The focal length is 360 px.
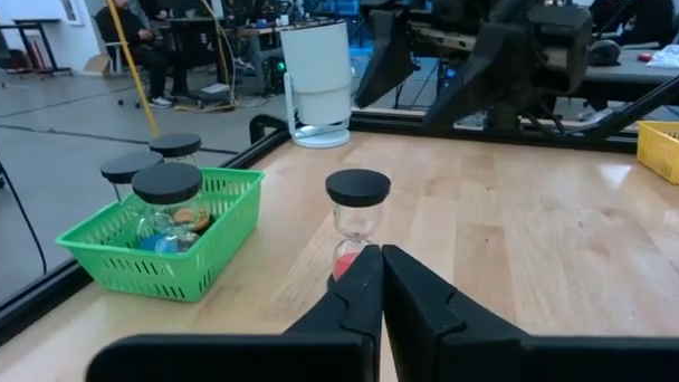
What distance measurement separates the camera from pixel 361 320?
0.204 ft

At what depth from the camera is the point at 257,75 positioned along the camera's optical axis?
416.9cm

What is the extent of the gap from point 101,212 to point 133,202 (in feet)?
0.104

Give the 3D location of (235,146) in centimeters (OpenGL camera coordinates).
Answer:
(-80.5, 34.0, -280.8)

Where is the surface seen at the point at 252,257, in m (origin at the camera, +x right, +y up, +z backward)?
(-0.081, -0.062, -0.341)

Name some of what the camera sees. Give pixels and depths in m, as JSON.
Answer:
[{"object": "jar", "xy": [356, 217], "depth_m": 0.247}]

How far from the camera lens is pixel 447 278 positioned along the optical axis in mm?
309

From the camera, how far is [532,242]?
352 mm

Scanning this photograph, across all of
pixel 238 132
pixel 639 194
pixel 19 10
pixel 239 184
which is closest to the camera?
pixel 239 184

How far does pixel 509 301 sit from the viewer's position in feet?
0.929

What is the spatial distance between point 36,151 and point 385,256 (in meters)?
3.740

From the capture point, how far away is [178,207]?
10.33 inches

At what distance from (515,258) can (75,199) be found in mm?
2544

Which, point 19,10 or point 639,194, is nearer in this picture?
point 639,194

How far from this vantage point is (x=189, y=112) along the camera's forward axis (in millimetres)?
3686

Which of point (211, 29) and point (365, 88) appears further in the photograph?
point (211, 29)

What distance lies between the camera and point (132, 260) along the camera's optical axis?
26.4 cm

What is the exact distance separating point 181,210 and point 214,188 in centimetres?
11.8
